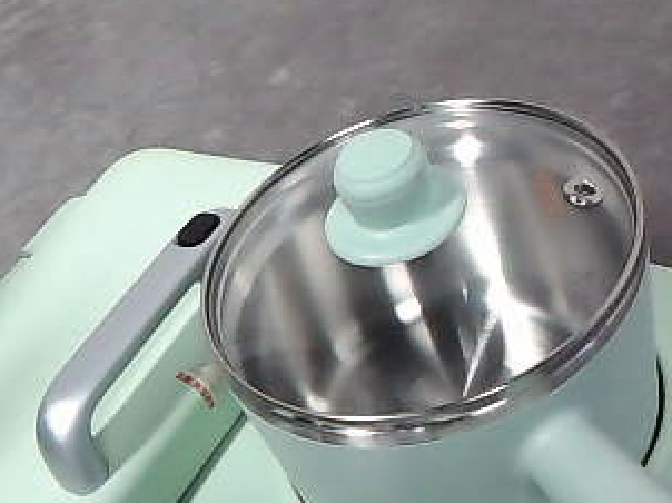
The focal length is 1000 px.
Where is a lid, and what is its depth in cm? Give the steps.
Pixel: (428, 270)
Endpoints: (214, 348), (635, 192)
Span in the image = √((635 − 214)² + (348 − 192)²) = 449 px
True span ≈ 15.2 cm
Depth = focal length × true span / span in the image = 1000 × 15.2 / 449 = 33.9 cm
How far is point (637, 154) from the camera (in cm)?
54.6
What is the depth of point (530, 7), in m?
0.673
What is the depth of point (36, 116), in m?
0.818
